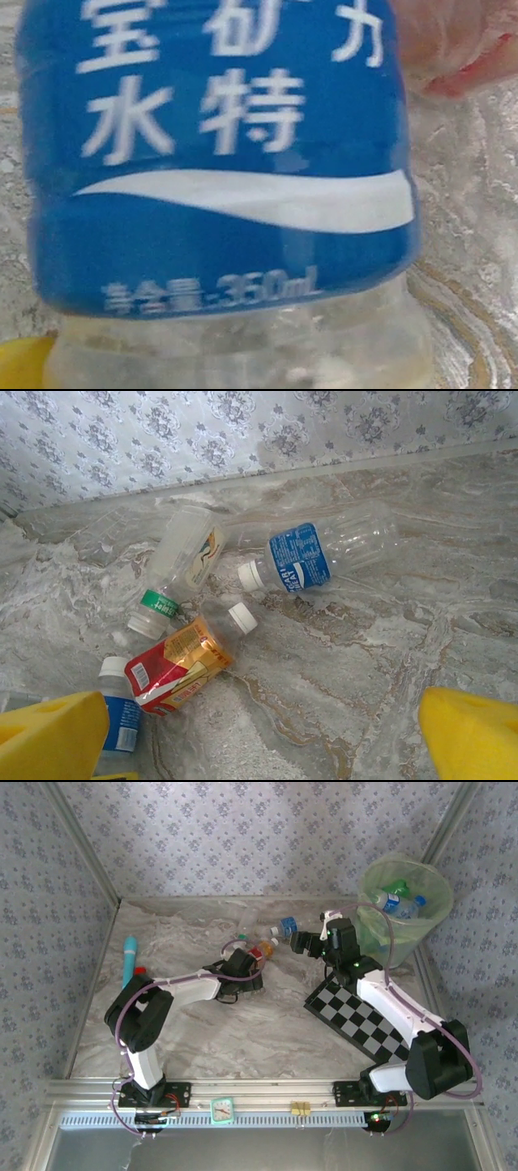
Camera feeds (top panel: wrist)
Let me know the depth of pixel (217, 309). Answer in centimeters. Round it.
6 centimeters
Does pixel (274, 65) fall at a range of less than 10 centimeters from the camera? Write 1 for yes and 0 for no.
1
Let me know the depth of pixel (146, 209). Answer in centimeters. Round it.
6 centimeters
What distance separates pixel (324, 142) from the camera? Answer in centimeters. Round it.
6 centimeters
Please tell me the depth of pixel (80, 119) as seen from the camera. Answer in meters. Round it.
0.06 meters
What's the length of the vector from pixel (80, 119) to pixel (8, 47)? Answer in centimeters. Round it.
6 centimeters
